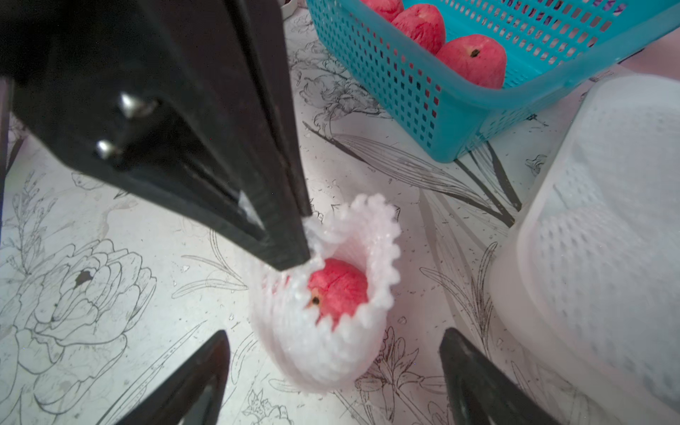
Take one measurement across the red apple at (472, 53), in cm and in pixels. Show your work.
Physical span ≈ 5.7 cm
Endpoints: (452, 40), (504, 75)
Apparent span = √((504 − 452)² + (75 − 40)²) = 63 px
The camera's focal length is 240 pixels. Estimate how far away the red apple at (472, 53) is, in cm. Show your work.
Distance = focal length × physical span / apparent span = 240 × 5.7 / 63 = 21.7 cm
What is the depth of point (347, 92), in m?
0.313
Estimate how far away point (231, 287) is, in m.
0.205
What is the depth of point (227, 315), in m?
0.195
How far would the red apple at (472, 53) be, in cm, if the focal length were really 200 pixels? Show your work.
Distance = focal length × physical span / apparent span = 200 × 5.7 / 63 = 18.1 cm
